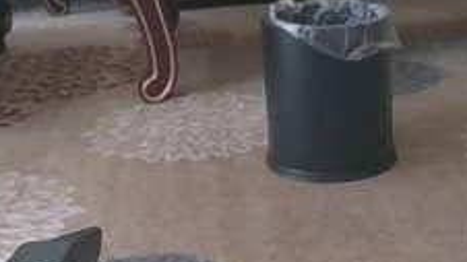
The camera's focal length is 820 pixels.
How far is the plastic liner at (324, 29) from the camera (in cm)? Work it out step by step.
True span ≈ 18.0 cm
Opposite edges: (282, 29), (395, 29)
Span in the image = 395 − 282 = 113 px
Distance = focal length × true span ÷ span in the image = 820 × 18.0 ÷ 113 = 130.6 cm
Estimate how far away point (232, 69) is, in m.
2.122
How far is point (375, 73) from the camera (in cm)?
129.9
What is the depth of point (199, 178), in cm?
139.1
